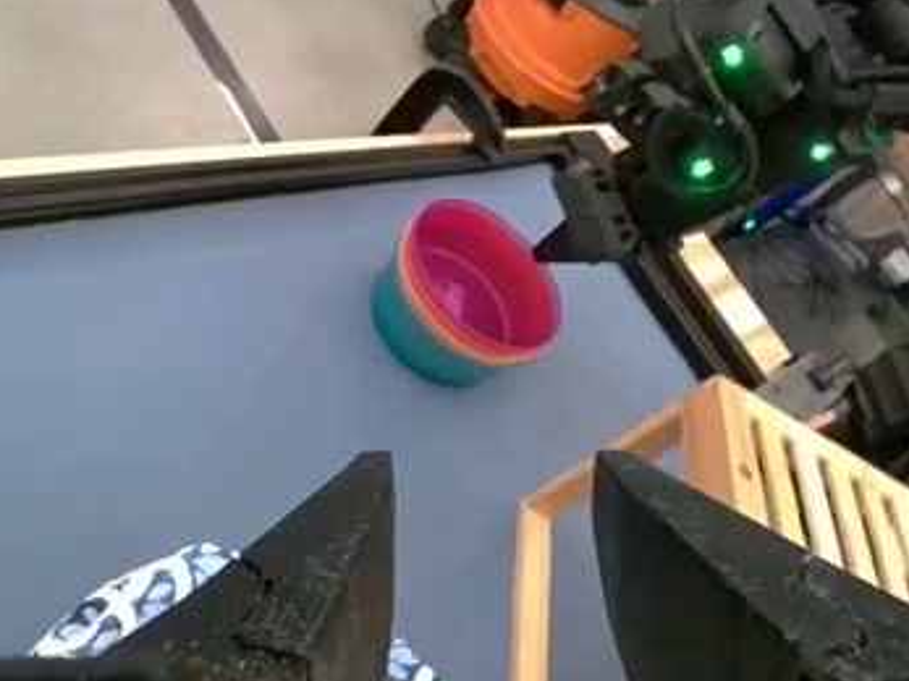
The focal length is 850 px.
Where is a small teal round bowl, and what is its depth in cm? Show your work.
Position in the image: (425, 357)
Edges: (374, 285), (469, 387)
Size in pixels = sqrt((469 - 374)**2 + (387 - 285)**2) = 139 px
Physical size ~ 9.3 cm
Distance = focal length * physical size / size in pixels = 850 * 9.3 / 139 = 56.9 cm
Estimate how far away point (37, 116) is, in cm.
163.2
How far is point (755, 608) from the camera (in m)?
0.066
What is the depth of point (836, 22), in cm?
44.3
